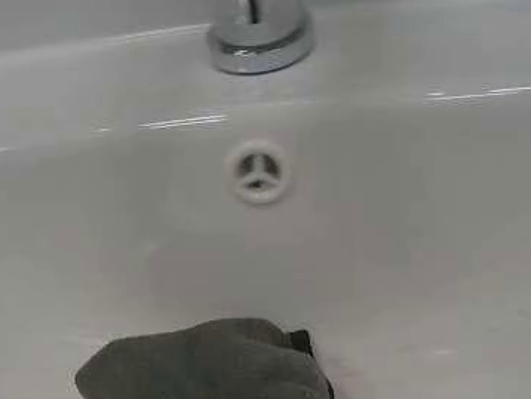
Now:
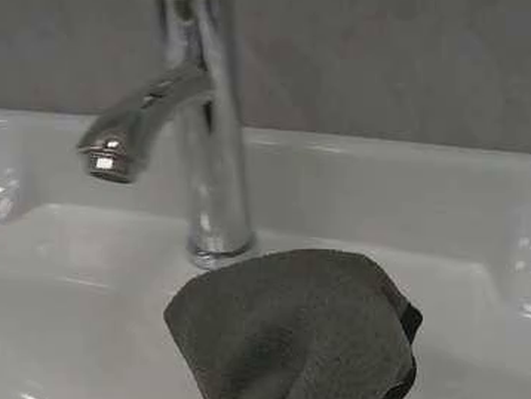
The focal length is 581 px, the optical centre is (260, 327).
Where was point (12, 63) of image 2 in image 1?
out of view
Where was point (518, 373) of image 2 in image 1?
out of view
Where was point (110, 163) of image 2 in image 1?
out of view
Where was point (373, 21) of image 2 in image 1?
out of view
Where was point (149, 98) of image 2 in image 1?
out of view
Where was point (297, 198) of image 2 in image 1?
out of view
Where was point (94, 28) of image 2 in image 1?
out of view
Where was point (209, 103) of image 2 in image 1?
out of view
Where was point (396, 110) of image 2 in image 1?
out of view
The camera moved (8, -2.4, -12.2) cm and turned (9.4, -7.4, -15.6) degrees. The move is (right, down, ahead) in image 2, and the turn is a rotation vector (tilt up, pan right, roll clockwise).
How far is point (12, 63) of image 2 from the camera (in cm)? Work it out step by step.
Same point in image 1: out of view, so can't triangulate
Depth by eye ≈ 45.9 cm
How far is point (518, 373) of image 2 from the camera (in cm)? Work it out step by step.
Same point in image 1: out of view, so can't triangulate
Depth by eye ≈ 31.0 cm
